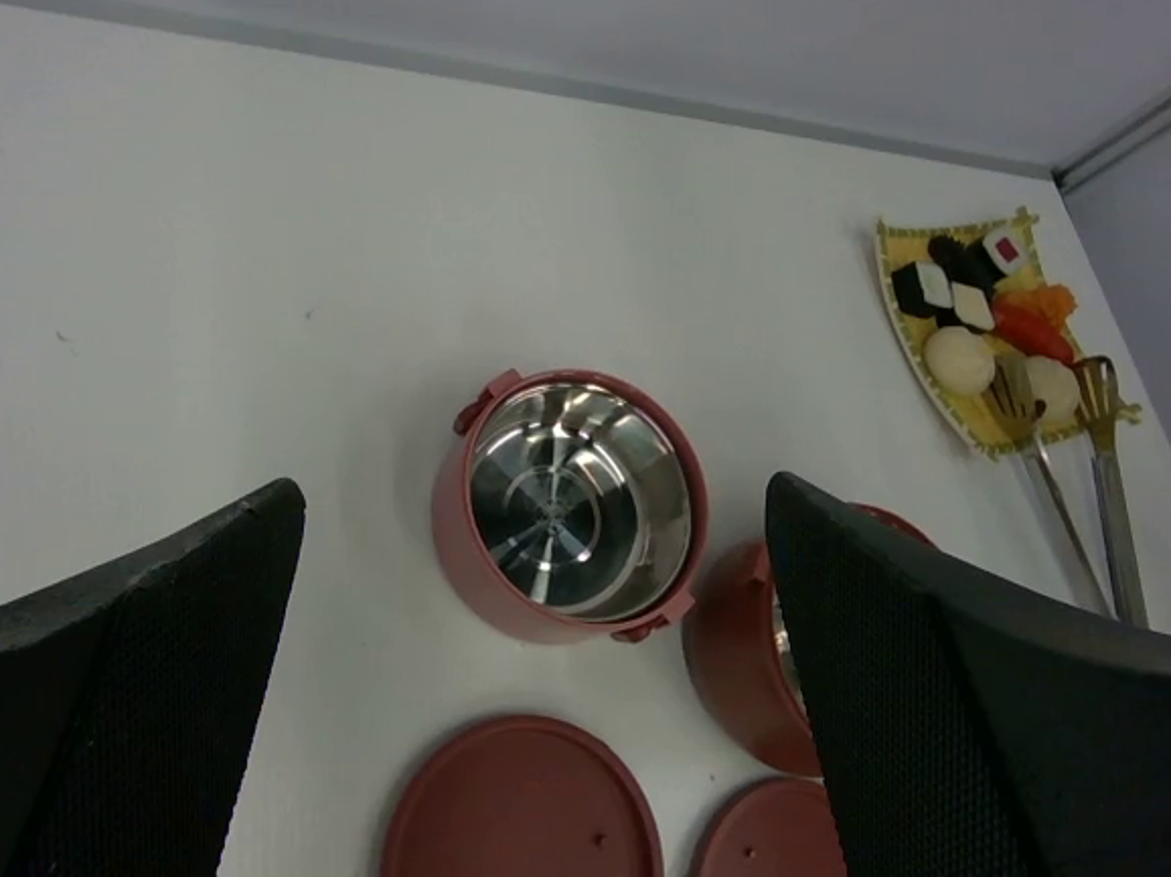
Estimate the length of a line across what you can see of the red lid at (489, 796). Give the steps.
Physical size ≈ 12.7 cm
Opposite edges: (404, 796), (643, 796)
Size in the image = 643 - 404 = 239 px
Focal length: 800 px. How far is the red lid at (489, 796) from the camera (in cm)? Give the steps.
Depth = focal length · physical size / size in the image = 800 · 12.7 / 239 = 42.5 cm
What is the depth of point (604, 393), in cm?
45.9
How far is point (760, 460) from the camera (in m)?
0.554
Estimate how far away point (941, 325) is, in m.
0.653
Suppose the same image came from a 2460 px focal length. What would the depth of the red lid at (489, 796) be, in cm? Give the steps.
Depth = focal length · physical size / size in the image = 2460 · 12.7 / 239 = 130.7 cm
